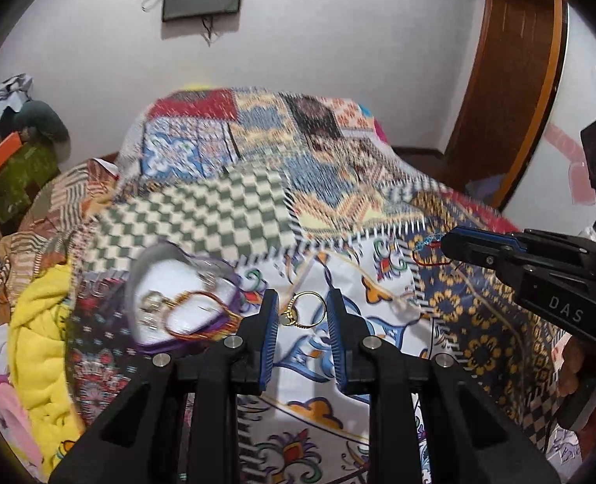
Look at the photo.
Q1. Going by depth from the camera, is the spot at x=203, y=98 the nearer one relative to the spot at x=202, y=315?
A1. No.

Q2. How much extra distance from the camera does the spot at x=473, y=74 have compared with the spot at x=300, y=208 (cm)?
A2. ~96.7 centimetres.

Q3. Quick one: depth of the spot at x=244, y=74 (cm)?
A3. ~107.4 centimetres.

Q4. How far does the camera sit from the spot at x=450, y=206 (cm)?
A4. ~29.1 centimetres.

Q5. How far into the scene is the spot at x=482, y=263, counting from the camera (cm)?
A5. ~11.1 centimetres.

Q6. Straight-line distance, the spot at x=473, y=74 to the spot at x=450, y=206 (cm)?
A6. ~206.5 centimetres.

